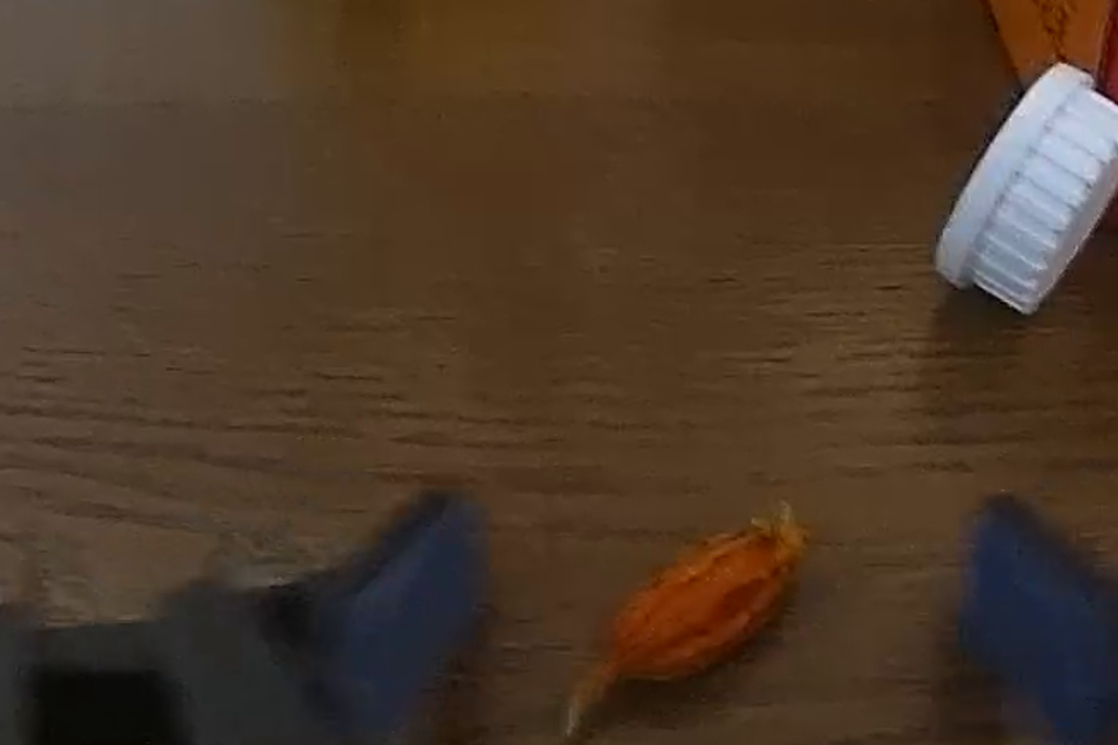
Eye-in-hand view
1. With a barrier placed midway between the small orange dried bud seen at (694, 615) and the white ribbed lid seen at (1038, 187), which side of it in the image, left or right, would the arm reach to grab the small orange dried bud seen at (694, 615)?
left
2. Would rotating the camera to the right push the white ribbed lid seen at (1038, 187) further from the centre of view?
no
